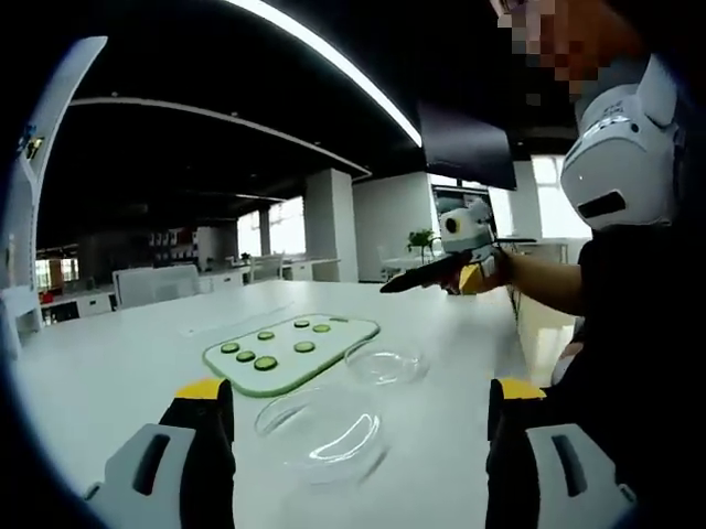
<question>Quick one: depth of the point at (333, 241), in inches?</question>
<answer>183.6in</answer>
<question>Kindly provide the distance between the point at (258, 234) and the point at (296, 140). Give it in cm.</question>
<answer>358.3cm</answer>
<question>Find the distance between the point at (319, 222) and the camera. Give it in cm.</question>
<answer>483.8cm</answer>
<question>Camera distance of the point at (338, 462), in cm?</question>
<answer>12.9cm</answer>
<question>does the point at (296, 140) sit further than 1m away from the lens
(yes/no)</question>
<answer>yes</answer>
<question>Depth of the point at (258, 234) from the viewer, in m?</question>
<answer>6.009m</answer>
